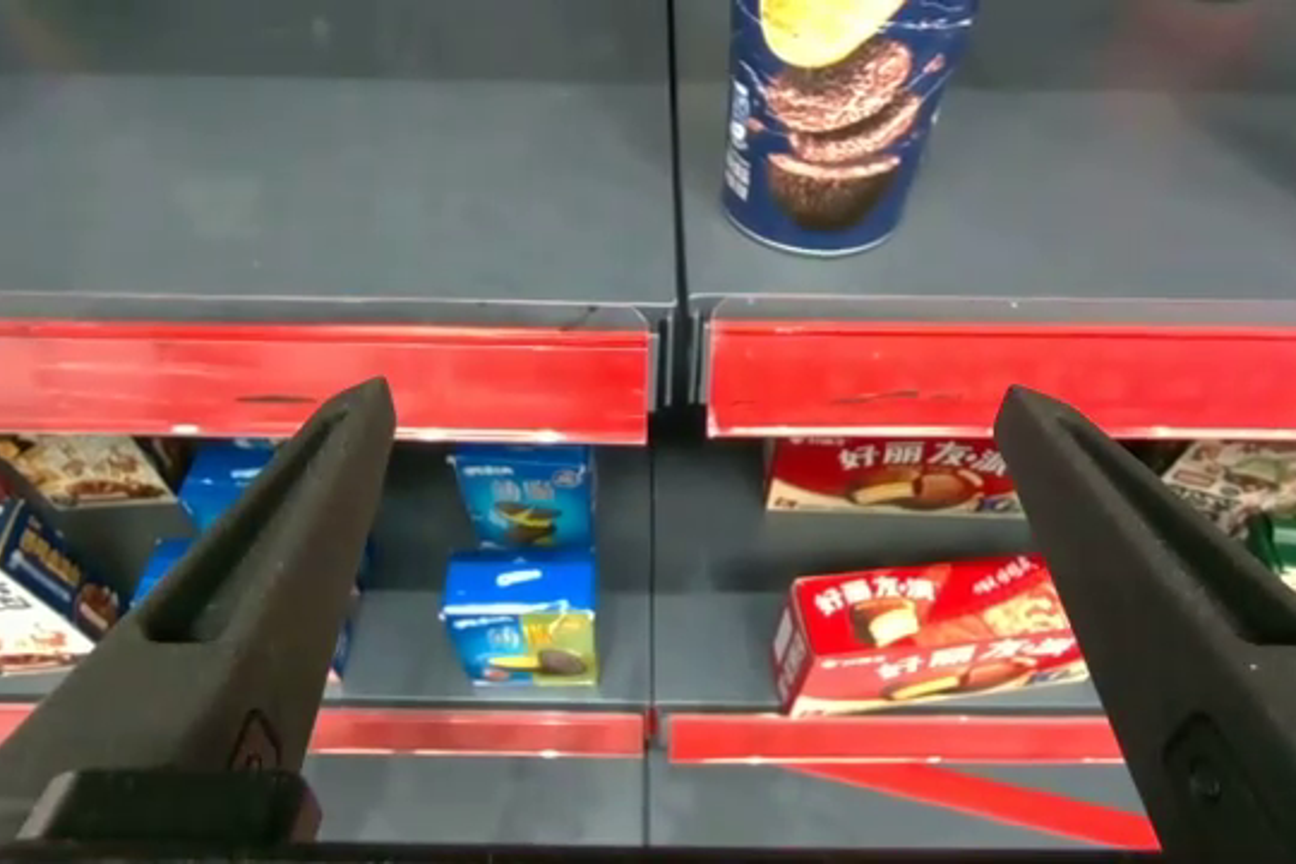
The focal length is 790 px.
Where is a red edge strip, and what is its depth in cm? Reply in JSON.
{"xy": [32, 375], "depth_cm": 25.9}
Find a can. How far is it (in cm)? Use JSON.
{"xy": [843, 63], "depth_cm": 21.4}
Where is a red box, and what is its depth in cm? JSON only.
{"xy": [901, 634], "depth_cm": 47.9}
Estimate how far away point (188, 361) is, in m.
0.259
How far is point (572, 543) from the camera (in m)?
0.582
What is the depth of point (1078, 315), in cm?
25.1
